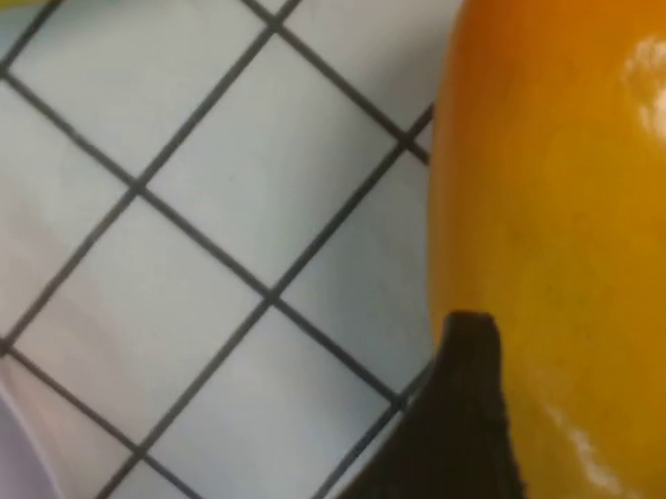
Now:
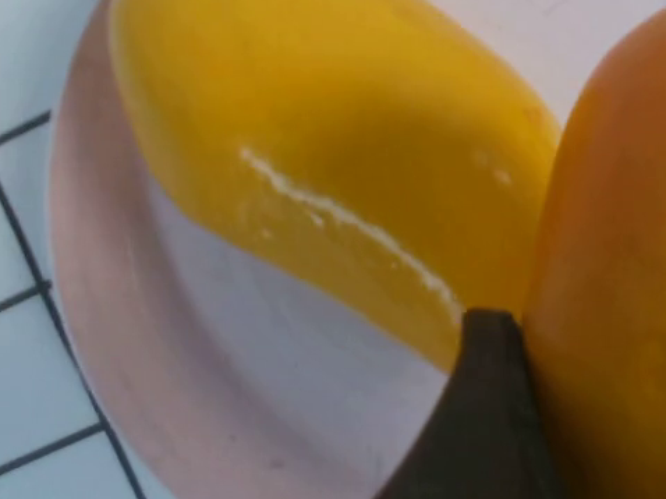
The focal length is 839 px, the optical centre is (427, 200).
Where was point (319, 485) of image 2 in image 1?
out of view
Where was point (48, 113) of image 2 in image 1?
out of view
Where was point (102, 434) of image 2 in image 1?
out of view
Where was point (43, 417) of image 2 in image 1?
out of view
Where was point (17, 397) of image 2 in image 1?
out of view
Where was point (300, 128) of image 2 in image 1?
out of view
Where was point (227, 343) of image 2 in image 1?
out of view
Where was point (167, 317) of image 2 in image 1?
out of view
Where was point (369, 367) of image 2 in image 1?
out of view
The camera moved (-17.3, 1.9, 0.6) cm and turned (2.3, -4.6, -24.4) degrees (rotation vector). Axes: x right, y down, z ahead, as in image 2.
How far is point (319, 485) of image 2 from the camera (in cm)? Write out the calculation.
In image 1: out of view, so can't triangulate
Estimated depth ≈ 21.8 cm
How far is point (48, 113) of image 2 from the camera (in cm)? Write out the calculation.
In image 1: out of view, so can't triangulate
Estimated depth ≈ 23.0 cm
